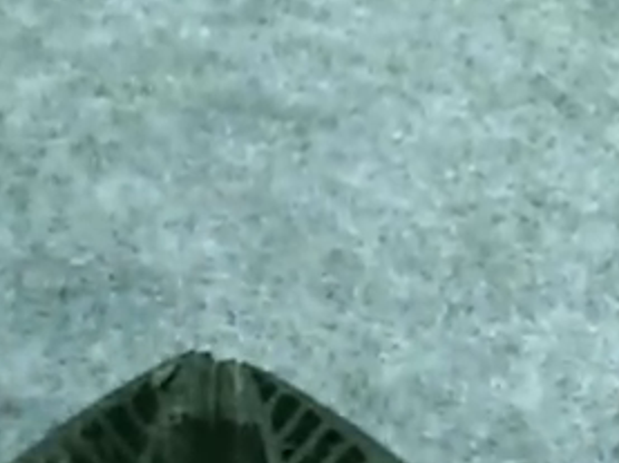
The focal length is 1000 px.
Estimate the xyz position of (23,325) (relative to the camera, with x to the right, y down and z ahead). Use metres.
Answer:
(-0.037, 0.012, 0.130)

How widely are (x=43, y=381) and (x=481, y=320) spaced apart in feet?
0.20

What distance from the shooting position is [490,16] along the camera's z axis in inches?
6.03

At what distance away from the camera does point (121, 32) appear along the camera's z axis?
0.14m

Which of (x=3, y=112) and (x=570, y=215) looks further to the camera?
(x=570, y=215)

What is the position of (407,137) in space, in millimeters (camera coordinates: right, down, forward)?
(14, -14, 147)

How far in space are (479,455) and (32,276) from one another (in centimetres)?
6.7

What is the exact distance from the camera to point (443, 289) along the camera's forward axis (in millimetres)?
146

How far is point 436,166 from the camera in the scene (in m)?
0.15

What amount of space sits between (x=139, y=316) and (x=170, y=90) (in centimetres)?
3.1

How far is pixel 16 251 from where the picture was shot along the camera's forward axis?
0.13 metres

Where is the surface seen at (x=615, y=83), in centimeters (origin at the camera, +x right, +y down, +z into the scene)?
(4.8, -2.3, 15.8)

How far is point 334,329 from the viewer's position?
14.1cm

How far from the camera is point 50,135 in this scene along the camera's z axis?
0.13 m

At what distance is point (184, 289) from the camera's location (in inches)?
5.35

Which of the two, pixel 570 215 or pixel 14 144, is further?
pixel 570 215

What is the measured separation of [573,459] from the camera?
14.8 centimetres

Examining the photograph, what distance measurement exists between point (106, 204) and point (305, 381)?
0.04 m

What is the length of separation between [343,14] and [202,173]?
0.03 m
